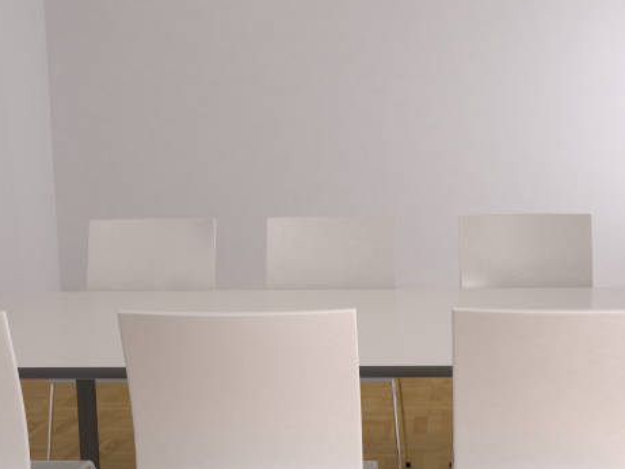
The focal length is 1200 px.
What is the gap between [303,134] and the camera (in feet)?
28.8

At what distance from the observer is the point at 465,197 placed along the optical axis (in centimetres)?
868

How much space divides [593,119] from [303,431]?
21.4ft

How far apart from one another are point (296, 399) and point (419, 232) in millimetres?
6398

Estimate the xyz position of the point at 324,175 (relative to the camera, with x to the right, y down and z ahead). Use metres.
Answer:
(0.09, -0.43, 8.79)

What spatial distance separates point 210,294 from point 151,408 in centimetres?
149

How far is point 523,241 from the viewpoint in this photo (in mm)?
4304

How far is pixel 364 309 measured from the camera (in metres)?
3.57

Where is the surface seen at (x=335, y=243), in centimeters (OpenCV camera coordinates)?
(9, 3, 439)

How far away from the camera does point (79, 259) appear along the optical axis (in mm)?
9068

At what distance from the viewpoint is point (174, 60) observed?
8.83 m

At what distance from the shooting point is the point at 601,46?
8454 mm

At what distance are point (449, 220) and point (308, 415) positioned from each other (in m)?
6.38

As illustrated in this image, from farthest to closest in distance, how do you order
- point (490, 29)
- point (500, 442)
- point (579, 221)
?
point (490, 29)
point (579, 221)
point (500, 442)

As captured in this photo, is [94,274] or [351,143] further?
[351,143]

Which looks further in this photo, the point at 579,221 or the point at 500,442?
the point at 579,221

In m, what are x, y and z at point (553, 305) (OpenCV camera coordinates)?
(0.72, 0.21, 3.55)

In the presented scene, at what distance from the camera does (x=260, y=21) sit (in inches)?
344

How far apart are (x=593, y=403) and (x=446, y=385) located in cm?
338

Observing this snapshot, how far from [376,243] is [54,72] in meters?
5.19

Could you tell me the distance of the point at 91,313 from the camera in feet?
11.9

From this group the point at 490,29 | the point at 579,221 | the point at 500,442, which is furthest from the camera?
the point at 490,29

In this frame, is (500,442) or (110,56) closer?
(500,442)
